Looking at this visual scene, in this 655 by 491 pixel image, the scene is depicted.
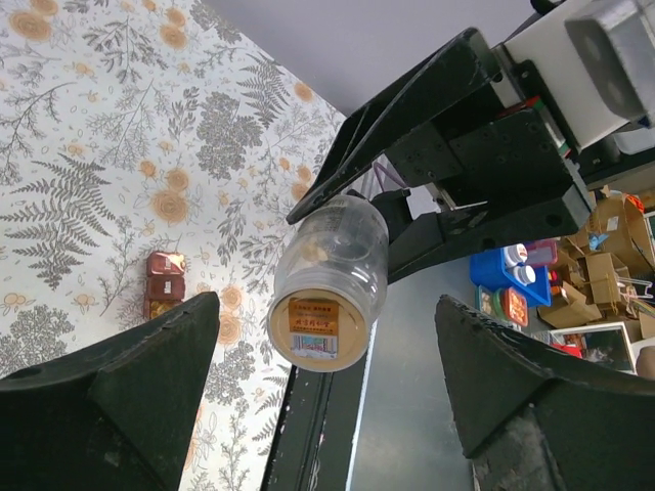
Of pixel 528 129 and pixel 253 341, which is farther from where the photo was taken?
pixel 253 341

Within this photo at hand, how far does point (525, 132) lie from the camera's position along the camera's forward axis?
0.176 m

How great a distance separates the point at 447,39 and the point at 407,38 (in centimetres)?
6.9

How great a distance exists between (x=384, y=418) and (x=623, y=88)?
57.6 centimetres

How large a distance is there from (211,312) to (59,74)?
0.500 m

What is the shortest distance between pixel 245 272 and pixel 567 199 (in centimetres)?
44.1

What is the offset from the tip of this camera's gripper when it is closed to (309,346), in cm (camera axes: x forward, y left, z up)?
(0.3, 0.5, -1.8)

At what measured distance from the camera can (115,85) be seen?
51.8 cm

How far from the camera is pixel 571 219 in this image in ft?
0.577

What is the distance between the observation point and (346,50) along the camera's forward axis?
0.738m

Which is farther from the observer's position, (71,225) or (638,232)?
(638,232)

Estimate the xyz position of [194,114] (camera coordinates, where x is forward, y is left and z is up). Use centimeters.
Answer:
(58.0, 19.6, 19.8)

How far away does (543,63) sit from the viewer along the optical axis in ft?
0.543

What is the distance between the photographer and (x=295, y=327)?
0.491 ft

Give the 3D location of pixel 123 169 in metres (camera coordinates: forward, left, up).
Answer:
(0.491, 0.255, 0.099)

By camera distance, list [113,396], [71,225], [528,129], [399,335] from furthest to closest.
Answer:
[399,335] → [71,225] → [528,129] → [113,396]

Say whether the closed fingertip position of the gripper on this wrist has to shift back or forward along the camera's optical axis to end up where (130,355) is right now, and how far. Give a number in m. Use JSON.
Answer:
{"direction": "back", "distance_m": 0.064}

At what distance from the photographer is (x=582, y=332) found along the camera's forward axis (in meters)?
2.775

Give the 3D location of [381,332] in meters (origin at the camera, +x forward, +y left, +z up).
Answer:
(0.672, -0.088, -0.141)

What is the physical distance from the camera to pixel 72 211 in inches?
17.35

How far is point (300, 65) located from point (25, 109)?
0.469 meters

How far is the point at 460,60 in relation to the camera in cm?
15.9

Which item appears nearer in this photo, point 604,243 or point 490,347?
point 490,347

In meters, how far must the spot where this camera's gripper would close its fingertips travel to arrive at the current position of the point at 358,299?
0.013

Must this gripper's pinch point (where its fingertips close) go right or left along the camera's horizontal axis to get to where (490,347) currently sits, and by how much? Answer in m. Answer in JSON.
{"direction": "right", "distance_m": 0.041}

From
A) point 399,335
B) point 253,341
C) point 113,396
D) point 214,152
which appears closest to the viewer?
point 113,396

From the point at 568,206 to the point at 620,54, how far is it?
64mm
